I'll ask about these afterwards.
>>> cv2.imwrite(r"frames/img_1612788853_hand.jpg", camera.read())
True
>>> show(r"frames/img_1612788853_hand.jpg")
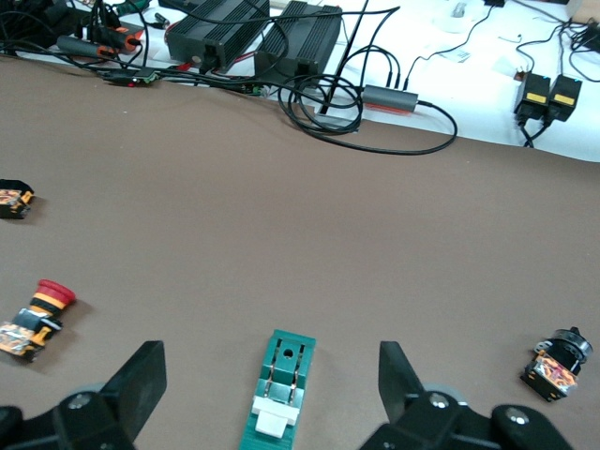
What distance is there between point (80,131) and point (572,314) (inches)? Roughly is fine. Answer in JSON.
{"estimate_in": 29}
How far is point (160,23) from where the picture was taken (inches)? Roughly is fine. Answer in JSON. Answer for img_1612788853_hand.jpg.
{"estimate_in": 32}
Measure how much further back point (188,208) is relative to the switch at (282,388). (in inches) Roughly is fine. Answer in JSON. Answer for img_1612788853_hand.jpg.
{"estimate_in": 7}
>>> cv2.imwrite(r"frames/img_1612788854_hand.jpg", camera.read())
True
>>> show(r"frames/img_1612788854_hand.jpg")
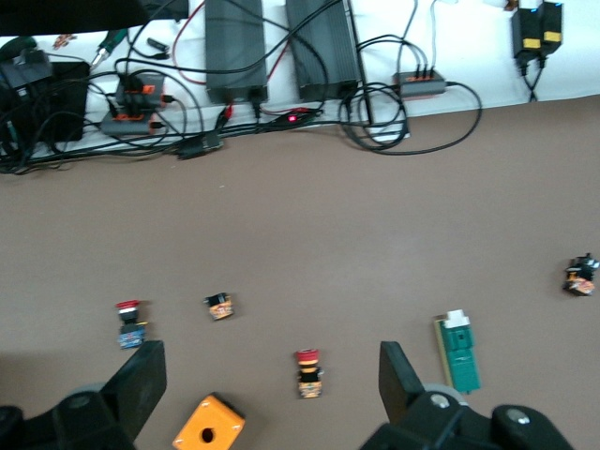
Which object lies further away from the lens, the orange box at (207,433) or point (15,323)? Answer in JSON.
{"estimate": "point (15,323)"}
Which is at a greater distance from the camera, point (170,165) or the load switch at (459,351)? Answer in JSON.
{"estimate": "point (170,165)"}
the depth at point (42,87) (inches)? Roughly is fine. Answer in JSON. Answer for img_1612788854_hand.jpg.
{"estimate_in": 27}
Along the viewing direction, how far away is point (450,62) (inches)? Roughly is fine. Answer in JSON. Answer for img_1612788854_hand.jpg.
{"estimate_in": 31}
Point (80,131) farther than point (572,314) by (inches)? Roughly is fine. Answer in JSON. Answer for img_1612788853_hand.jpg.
{"estimate_in": 6}
